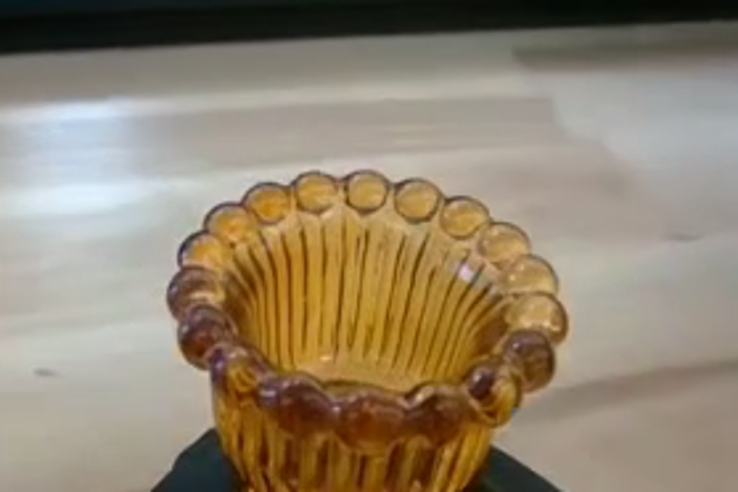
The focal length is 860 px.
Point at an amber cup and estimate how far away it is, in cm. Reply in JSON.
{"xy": [366, 308], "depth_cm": 9.8}
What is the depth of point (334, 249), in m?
0.10
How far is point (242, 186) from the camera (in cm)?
22.2
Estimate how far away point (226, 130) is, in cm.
23.3
